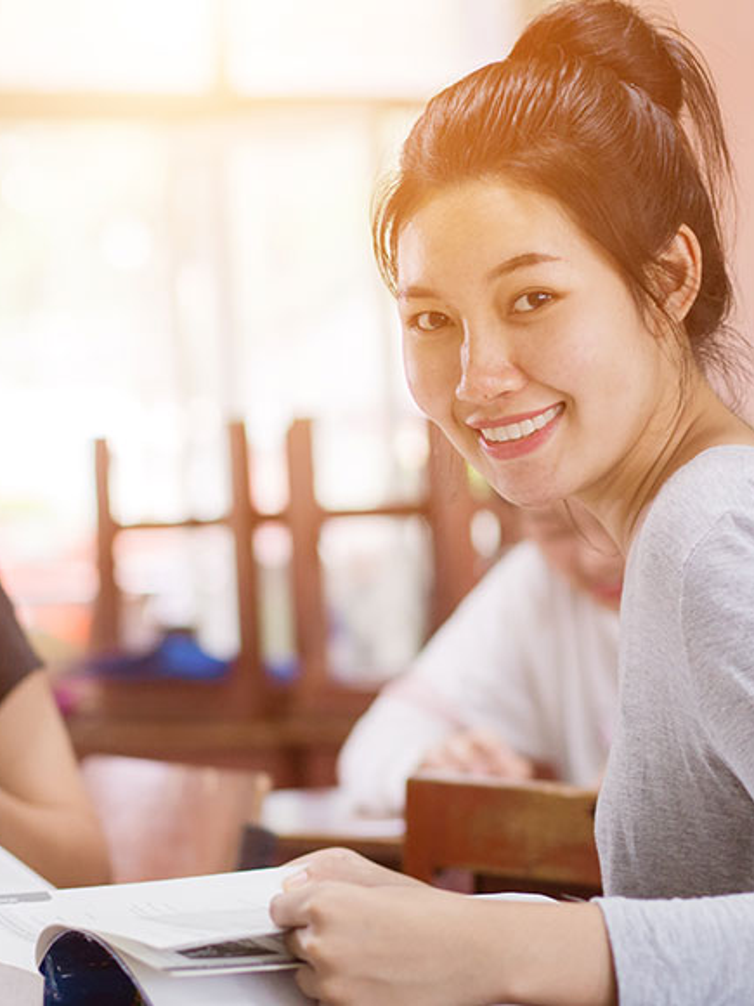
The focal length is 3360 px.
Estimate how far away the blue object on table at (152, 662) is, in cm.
563.4
